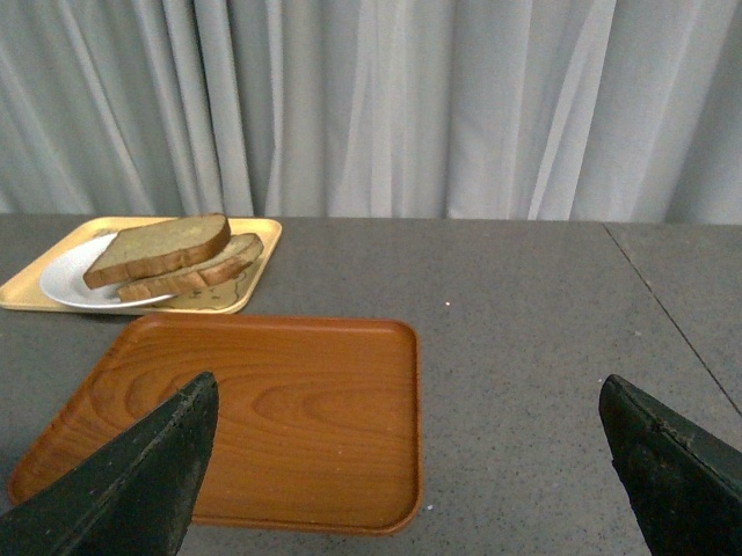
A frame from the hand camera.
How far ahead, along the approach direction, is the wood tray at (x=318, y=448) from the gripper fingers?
about 0.177 meters
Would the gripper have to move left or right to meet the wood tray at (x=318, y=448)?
left
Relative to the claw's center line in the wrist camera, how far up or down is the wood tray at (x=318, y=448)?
down: 0.229 meters
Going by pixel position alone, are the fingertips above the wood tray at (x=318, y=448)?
yes
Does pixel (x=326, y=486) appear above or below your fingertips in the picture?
below
